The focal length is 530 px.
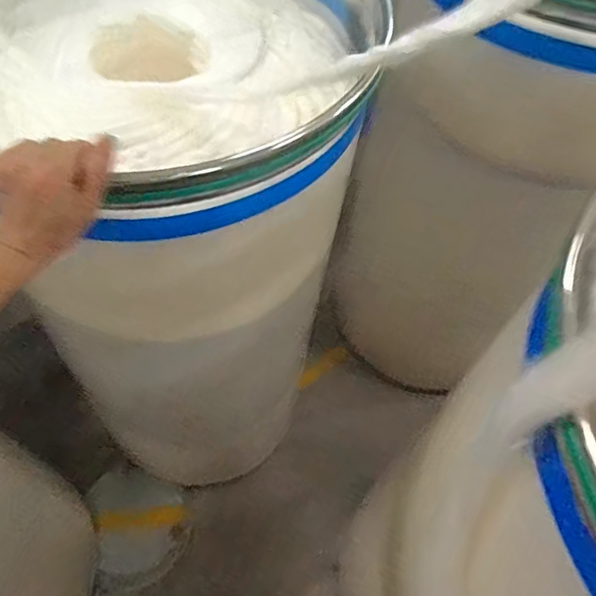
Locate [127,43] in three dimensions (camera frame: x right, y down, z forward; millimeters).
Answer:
(-198, -295, 583)

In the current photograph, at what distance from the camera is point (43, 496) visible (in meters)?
1.105

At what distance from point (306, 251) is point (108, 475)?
841 millimetres

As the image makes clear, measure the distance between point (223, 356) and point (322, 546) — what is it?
0.481 meters

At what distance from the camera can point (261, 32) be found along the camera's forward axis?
2.098 feet

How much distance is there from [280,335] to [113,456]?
471 mm

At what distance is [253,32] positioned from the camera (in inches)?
25.01

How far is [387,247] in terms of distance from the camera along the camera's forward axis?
4.259ft

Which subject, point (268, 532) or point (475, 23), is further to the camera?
point (268, 532)

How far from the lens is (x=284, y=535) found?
1.263 metres

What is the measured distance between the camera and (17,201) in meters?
0.343

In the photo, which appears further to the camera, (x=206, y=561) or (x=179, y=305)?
(x=206, y=561)

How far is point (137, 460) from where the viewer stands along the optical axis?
1217 mm

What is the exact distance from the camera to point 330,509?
1281 millimetres

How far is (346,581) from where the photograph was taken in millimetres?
1148

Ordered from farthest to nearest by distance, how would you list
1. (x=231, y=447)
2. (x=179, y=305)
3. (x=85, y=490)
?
1. (x=231, y=447)
2. (x=85, y=490)
3. (x=179, y=305)

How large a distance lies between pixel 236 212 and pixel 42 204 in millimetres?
174

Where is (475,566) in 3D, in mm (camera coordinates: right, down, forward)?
(312, 481, 1025)

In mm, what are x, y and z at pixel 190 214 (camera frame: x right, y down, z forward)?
(-93, -71, 441)

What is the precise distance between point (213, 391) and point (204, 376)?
0.167 feet

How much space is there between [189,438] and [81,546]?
1.047 ft

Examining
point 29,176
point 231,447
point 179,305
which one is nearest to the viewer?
point 29,176

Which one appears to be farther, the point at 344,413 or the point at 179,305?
the point at 344,413
